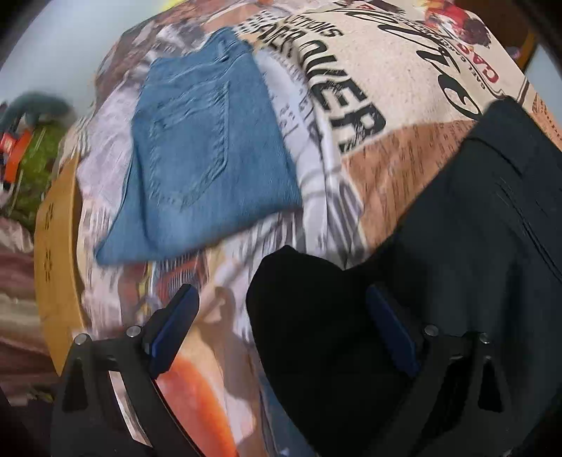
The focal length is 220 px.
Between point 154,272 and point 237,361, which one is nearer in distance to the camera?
point 237,361

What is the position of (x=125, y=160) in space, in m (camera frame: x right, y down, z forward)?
(-0.213, -0.090, 0.227)

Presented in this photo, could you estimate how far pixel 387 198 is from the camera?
0.12 meters

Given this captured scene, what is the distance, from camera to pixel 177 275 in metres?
0.18

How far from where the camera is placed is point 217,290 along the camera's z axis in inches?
5.82

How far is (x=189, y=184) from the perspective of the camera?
181mm

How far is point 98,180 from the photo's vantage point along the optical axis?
223 mm

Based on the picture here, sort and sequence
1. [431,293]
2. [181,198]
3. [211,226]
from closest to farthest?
[431,293]
[211,226]
[181,198]

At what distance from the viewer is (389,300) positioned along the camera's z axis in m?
0.09

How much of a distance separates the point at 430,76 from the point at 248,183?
183 millimetres

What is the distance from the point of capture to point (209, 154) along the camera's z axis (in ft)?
0.59

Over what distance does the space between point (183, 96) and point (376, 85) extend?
213mm

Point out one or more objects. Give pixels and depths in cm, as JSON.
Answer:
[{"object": "black pants", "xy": [438, 281], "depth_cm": 9.7}]

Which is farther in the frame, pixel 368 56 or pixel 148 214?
pixel 148 214

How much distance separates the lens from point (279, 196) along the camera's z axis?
0.434 feet

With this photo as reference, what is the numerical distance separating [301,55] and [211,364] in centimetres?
27.5

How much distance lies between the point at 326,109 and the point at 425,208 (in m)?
0.09

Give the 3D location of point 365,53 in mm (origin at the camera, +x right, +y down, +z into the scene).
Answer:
(71, -147, 129)
